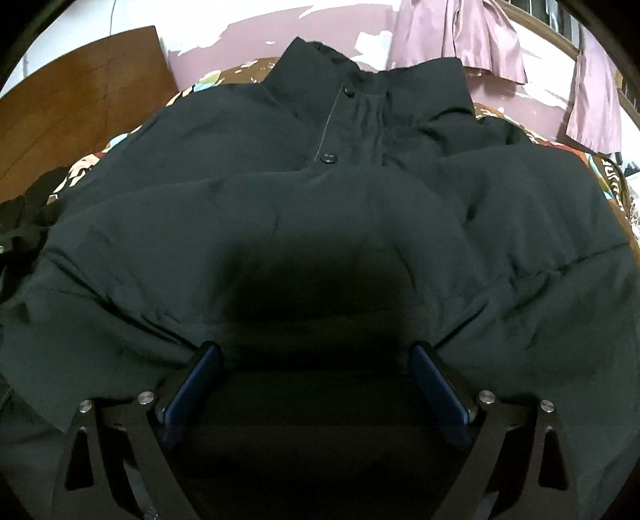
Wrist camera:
Ranking the collar at column 360, row 88 and the spot at pixel column 450, row 361 by depth, the farther comes out as the collar at column 360, row 88.
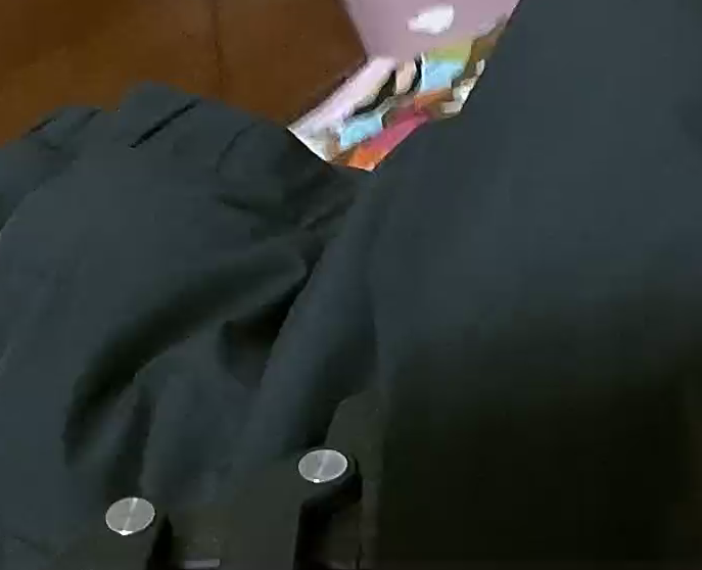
Ranking the spot at pixel column 303, row 21 and the spot at pixel column 15, row 63 by depth, the farther comes out as the spot at pixel column 303, row 21.
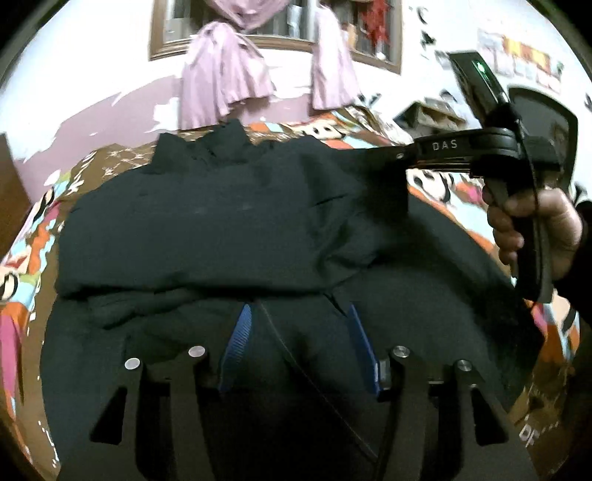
Ranking the spot at pixel column 402, row 118 and the spot at pixel column 285, row 330 by depth, the farther comes out as the spot at pixel column 402, row 118.
